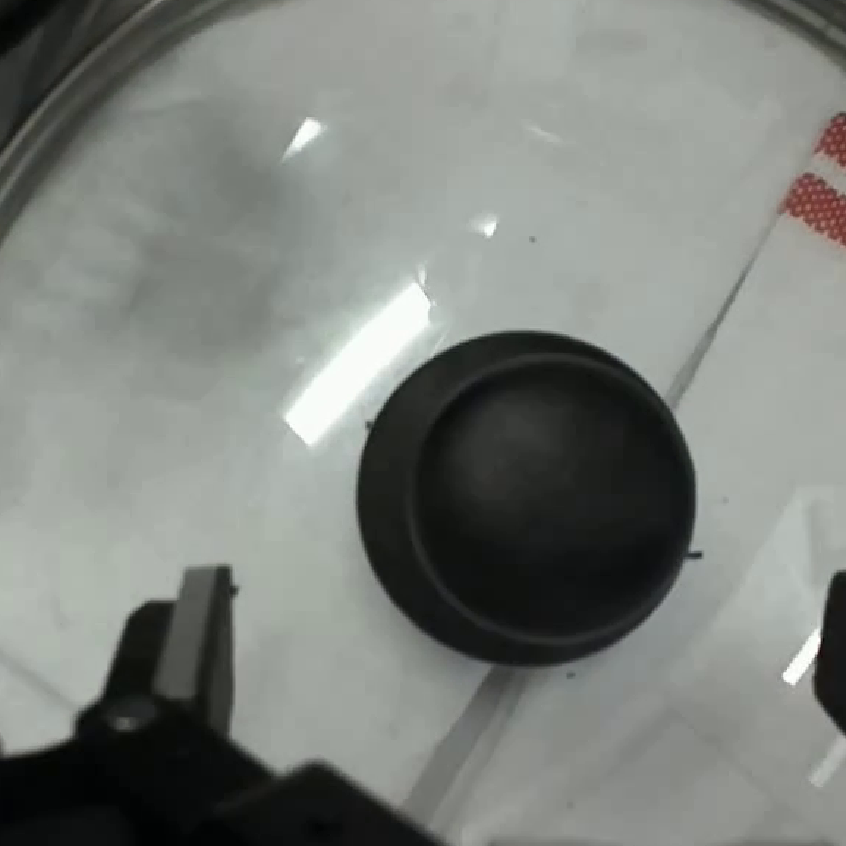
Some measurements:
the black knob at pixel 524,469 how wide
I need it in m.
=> I'd say 0.062 metres.
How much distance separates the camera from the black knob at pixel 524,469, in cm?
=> It's about 19.5 centimetres away.
